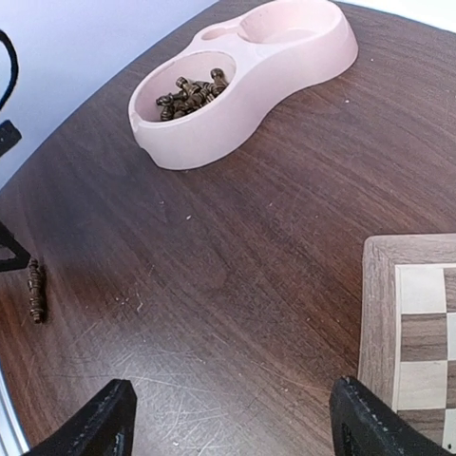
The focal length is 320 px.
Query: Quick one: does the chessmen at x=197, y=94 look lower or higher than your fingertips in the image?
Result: higher
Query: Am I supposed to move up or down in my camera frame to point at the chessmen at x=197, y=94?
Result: up
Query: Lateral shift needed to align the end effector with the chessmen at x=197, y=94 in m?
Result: left by 0.038 m
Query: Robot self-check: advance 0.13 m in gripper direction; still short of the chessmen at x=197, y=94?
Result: yes
